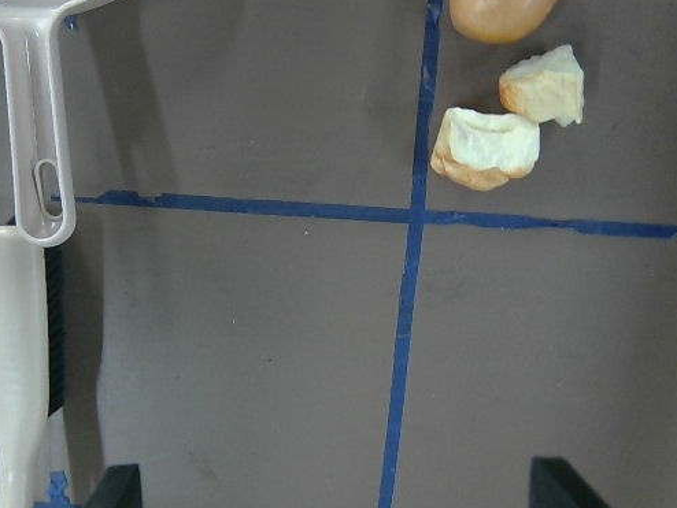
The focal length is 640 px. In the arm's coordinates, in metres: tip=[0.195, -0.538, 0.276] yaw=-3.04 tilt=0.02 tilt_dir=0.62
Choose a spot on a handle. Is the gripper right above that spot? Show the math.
Handle: at (29, 40)
Spot straight below the gripper: (311, 284)
Offset right in the image: about -0.151 m
Offset up in the image: about 0.151 m
Image right, in the arm's axes = (cos(yaw), sin(yaw)) = (cos(-3.04), sin(-3.04)) = (-0.995, -0.101)
Image up, in the arm's axes = (-sin(yaw), cos(yaw)) = (0.101, -0.995)
Move = offset right * image right + offset up * image up = -0.151 * (-0.995, -0.101) + 0.151 * (0.101, -0.995) = (0.165, -0.135) m
Goal = tip + move = (0.195, -0.538) + (0.165, -0.135) = (0.360, -0.673) m
Length of the move = sqrt(0.165^2 + (-0.135)^2) = 0.213 m
Lined up (within 0.02 m)? 0.213 >= 0.02, so no
